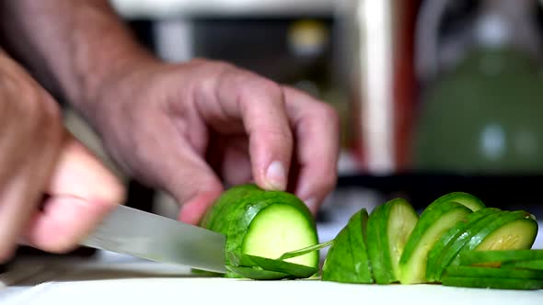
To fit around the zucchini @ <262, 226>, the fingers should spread 0.05 metres.
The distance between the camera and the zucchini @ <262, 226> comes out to 0.66 metres.
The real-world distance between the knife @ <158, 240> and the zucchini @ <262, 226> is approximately 0.06 metres.
